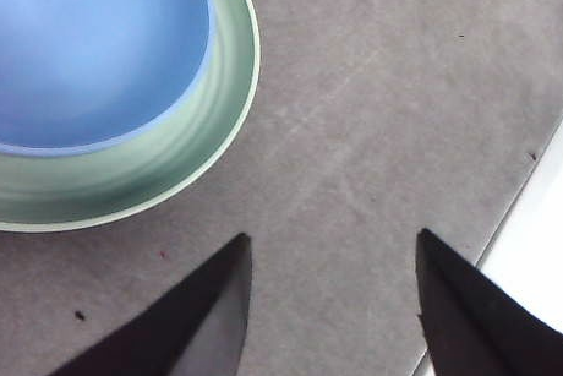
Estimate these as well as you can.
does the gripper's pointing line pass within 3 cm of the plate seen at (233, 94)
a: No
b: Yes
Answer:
a: No
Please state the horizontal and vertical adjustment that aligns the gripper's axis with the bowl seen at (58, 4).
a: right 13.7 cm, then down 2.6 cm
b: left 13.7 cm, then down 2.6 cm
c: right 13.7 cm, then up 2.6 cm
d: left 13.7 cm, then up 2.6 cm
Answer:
d: left 13.7 cm, then up 2.6 cm
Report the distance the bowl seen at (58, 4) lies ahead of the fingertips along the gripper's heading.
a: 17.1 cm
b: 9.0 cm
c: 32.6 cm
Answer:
a: 17.1 cm
